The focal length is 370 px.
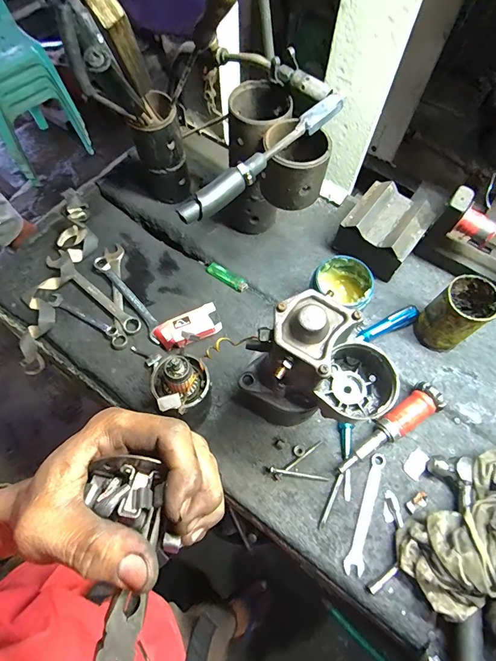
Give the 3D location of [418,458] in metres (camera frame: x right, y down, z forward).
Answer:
(0.249, 0.187, 0.539)

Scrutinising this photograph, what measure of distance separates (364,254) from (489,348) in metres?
0.261

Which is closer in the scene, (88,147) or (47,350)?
(47,350)

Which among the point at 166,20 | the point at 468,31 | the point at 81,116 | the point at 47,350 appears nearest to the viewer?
the point at 47,350

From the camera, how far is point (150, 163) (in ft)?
2.082

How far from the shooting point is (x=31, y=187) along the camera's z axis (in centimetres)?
230.0

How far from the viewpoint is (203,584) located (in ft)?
3.785

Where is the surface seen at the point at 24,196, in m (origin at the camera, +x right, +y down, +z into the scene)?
(-1.375, -0.822, 2.272)

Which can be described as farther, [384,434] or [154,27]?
[154,27]

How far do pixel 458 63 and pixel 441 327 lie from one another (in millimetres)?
2098

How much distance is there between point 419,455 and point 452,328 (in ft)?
0.631

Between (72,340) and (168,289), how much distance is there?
184 millimetres

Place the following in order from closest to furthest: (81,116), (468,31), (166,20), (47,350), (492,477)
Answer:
(492,477) < (47,350) < (166,20) < (468,31) < (81,116)

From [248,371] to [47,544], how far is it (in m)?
0.304

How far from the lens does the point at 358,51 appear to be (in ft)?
2.150

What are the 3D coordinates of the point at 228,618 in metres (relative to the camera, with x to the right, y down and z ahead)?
(-0.038, 0.575, 0.738)

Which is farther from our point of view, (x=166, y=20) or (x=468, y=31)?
(x=468, y=31)

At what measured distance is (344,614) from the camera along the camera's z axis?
3.771 ft

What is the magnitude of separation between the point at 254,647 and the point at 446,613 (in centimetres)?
95.0

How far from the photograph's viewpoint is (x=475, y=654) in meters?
0.408

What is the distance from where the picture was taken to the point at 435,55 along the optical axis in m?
0.842

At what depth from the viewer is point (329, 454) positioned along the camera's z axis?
1.812ft

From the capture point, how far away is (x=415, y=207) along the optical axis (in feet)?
2.047
